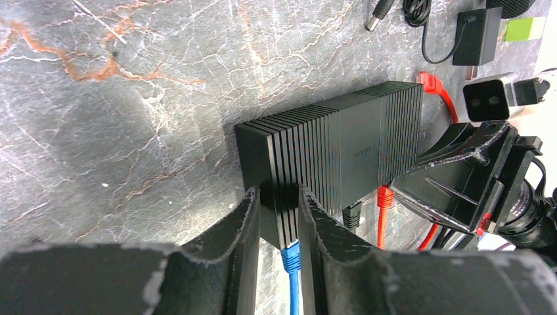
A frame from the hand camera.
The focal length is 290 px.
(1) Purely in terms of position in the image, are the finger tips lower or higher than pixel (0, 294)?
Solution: In the image, the finger tips appear higher than pixel (0, 294).
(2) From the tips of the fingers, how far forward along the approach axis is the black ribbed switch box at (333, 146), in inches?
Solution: Roughly 1.0 in ahead of the tips.
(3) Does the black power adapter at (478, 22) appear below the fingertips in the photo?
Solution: No.
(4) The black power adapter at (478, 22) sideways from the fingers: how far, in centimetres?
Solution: Probably 17.7 cm right.
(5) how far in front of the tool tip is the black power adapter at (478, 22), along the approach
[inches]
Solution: 6.8 in ahead.
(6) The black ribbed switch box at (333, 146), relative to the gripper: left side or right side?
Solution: Should be right.
